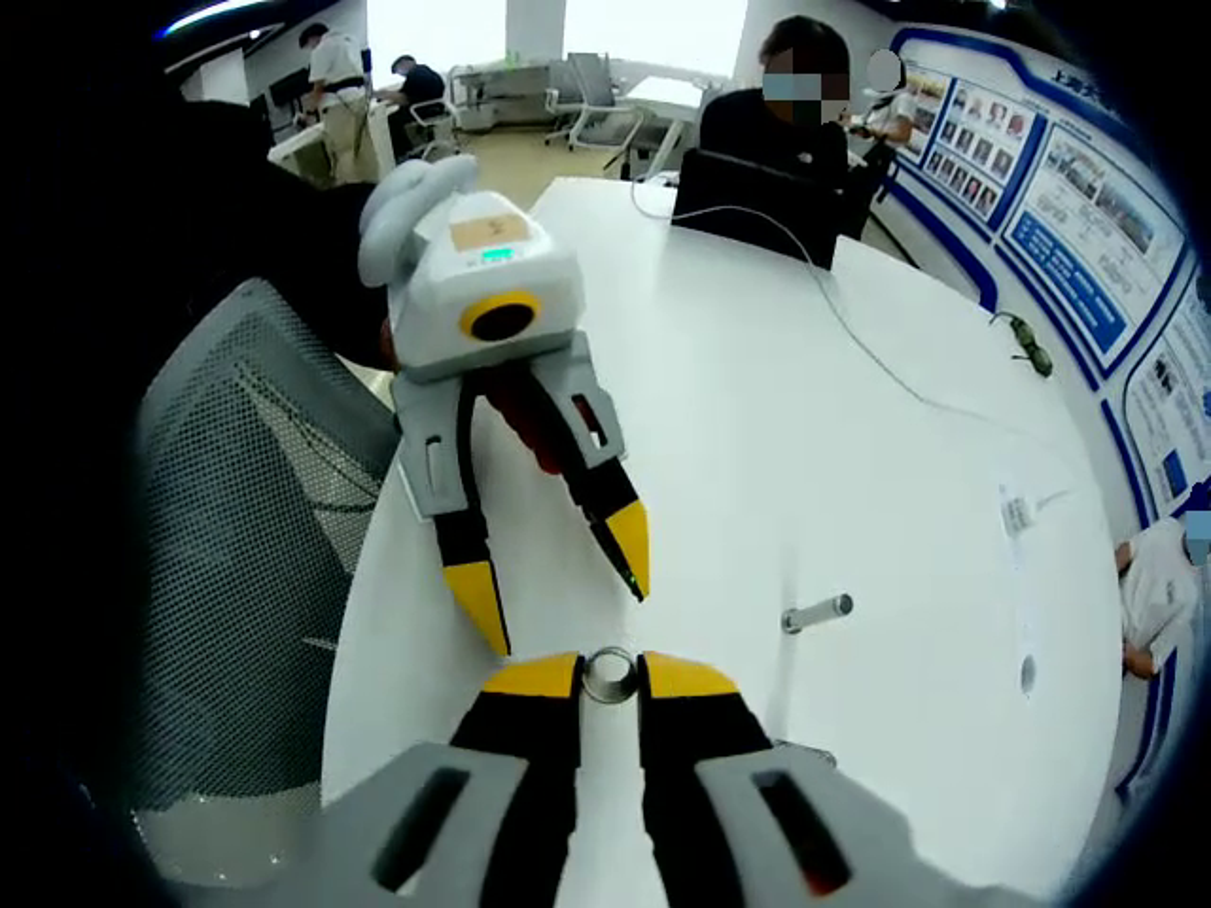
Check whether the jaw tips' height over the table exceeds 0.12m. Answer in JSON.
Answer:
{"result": false}
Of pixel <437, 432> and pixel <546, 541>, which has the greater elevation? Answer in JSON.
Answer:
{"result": "pixel <437, 432>"}
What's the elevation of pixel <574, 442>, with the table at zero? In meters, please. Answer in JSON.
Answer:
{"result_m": 0.078}
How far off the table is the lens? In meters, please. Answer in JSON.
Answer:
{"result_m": 0.228}
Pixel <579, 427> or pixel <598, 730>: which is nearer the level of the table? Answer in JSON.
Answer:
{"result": "pixel <598, 730>"}
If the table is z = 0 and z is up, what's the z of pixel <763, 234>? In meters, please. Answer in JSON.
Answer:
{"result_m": 0.018}
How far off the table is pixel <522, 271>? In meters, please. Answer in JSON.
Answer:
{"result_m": 0.159}
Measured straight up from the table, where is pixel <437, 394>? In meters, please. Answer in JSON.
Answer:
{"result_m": 0.102}
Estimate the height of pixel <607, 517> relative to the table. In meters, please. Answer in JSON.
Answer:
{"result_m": 0.064}
